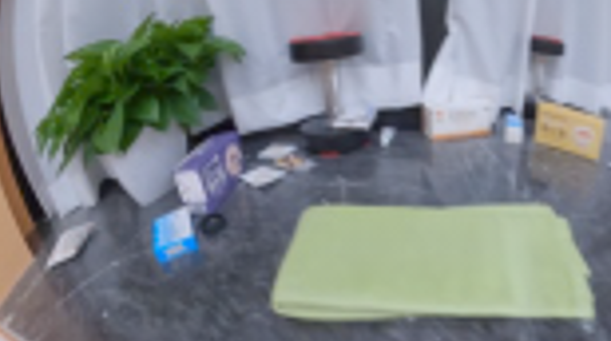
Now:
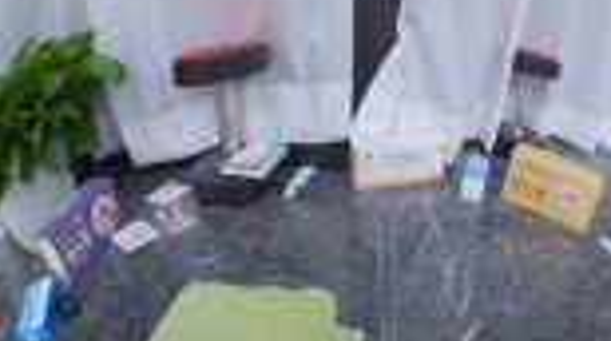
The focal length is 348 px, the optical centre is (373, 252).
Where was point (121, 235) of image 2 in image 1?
[249, 175]
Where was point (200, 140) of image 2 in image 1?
[300, 111]
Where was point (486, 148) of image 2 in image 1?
[516, 113]
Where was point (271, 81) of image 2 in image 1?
[359, 64]
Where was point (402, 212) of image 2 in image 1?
[468, 150]
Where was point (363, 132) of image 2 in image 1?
[432, 99]
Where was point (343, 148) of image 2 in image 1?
[416, 112]
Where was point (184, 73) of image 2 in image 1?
[302, 51]
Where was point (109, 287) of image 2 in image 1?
[249, 208]
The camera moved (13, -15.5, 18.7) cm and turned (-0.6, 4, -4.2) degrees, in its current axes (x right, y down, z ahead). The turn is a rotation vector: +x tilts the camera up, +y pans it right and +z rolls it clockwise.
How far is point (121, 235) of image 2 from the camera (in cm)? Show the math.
Same point in image 1: (249, 175)
Lens distortion: too large to triangulate
Depth ≈ 46.8 cm
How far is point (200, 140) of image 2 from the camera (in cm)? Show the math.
Same point in image 1: (300, 111)
Lens distortion: too large to triangulate
Depth ≈ 60.8 cm
